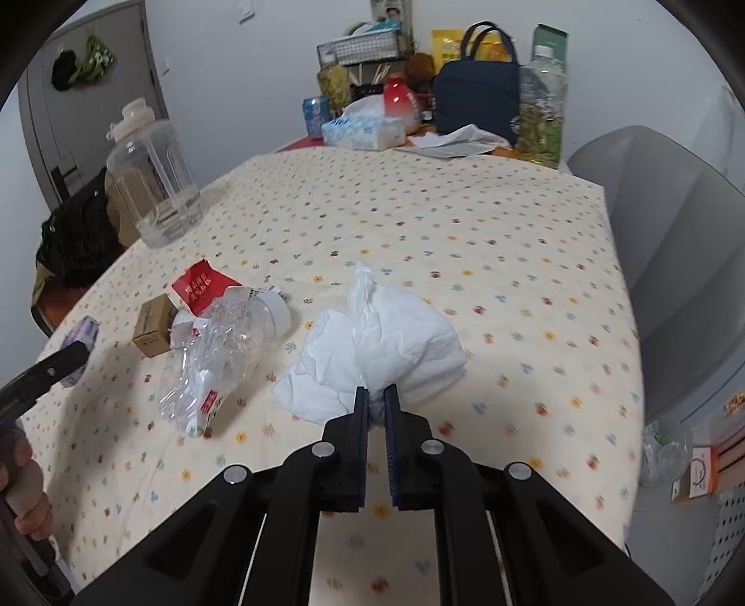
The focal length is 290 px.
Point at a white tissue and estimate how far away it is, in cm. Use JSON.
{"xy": [391, 337], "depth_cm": 13.7}
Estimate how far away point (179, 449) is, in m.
0.139
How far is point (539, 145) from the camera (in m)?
0.358
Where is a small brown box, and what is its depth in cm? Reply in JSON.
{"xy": [151, 335], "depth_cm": 17.7}
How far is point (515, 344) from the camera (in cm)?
16.7
